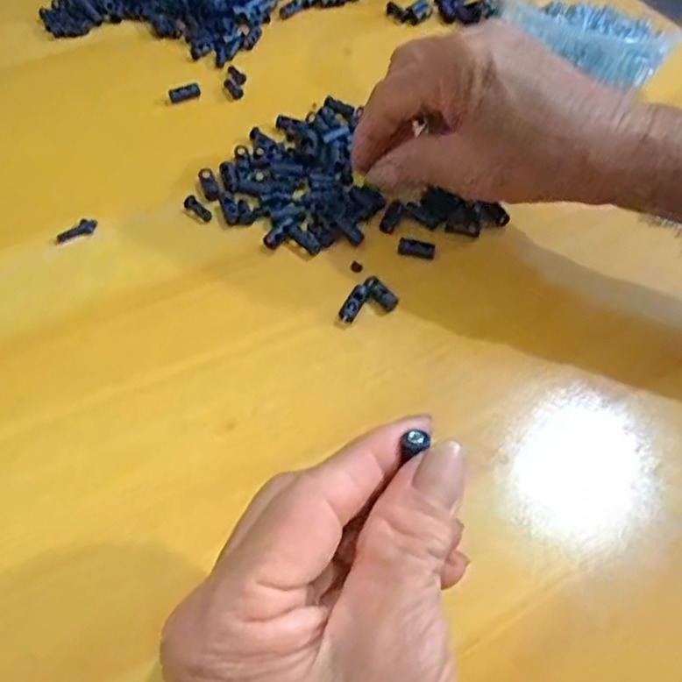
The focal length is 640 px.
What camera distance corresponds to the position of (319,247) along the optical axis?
0.321 meters

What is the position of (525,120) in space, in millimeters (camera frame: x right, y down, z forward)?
(76, -90, 261)

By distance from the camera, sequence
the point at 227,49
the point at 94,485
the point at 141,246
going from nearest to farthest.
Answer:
the point at 94,485
the point at 141,246
the point at 227,49

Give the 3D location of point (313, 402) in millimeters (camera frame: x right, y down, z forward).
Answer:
(-12, 27, 278)

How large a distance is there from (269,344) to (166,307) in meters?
0.053

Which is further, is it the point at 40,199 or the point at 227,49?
the point at 227,49

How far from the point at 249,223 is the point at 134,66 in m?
0.160

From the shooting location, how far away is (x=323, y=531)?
16.3cm

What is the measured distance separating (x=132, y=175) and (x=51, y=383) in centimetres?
12.9

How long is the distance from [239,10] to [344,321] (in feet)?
0.854

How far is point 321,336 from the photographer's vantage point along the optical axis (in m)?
0.294

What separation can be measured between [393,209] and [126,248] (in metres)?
0.137

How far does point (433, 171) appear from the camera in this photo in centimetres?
29.0

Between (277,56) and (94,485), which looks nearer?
(94,485)

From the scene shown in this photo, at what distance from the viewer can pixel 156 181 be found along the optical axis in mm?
344

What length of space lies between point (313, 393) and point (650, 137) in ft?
0.560

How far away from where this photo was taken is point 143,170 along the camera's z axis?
347 millimetres

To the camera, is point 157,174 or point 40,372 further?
point 157,174

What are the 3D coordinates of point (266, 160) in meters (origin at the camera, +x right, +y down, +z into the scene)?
(-0.041, -0.099, 0.350)

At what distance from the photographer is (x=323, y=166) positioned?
0.347 meters

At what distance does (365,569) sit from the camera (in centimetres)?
16.1

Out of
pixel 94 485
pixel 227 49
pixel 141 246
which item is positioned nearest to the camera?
pixel 94 485

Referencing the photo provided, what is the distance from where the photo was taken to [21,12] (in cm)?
42.5
